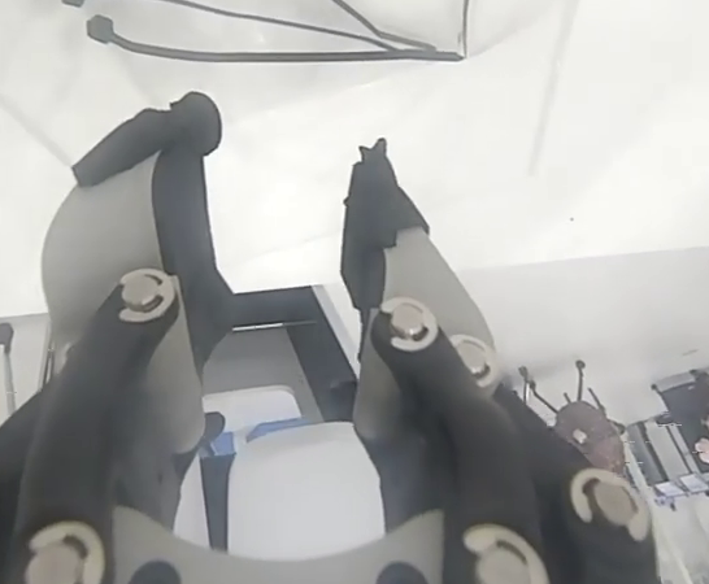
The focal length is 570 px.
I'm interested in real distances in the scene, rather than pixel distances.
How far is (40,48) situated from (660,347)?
483.2 centimetres

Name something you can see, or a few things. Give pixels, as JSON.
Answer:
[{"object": "black zip ties", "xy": [320, 27]}]

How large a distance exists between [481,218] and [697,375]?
6.08 metres

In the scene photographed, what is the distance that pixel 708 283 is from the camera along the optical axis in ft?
10.78

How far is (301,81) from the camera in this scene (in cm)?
15.2

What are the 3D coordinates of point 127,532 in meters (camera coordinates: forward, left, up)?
(0.069, 0.026, -0.026)

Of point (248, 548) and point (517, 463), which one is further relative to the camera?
point (248, 548)

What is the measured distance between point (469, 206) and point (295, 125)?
0.11 metres

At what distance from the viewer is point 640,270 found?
279.9 centimetres

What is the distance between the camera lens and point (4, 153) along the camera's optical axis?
147 millimetres

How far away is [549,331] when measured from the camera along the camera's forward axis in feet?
11.37

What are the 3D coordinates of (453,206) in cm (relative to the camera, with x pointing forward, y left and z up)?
(24.9, -4.0, 3.9)

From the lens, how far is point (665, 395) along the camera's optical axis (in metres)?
5.66

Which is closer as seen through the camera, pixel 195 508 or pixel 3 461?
pixel 3 461

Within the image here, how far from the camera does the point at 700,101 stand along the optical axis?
0.726 ft

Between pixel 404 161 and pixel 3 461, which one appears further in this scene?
pixel 404 161

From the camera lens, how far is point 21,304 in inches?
9.04

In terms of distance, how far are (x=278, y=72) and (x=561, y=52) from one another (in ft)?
0.29
